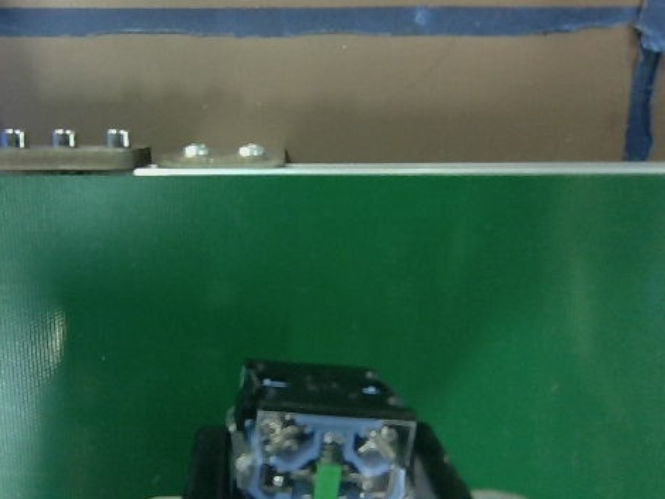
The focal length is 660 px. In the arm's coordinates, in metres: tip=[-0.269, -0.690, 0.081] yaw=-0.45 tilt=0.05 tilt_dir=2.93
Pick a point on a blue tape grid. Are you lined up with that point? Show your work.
Blue tape grid: at (658, 20)
Where the gripper would land: (311, 465)
Error right in the image ≈ 0.125 m
Error up in the image ≈ 0.118 m
Image right, in the arm's axes = (cos(yaw), sin(yaw)) = (cos(-0.45), sin(-0.45)) = (0.900, -0.435)
Image up, in the arm's axes = (-sin(yaw), cos(yaw)) = (0.435, 0.900)
Move = error right * image right + error up * image up = 0.125 * (0.900, -0.435) + 0.118 * (0.435, 0.900) = (0.164, 0.052) m
Target = tip + move = (-0.269, -0.690) + (0.164, 0.052) = (-0.105, -0.638) m
Distance to move = sqrt(0.164^2 + 0.052^2) = 0.172 m
Lined up (within 0.02 m)? 0.172 >= 0.02, so no
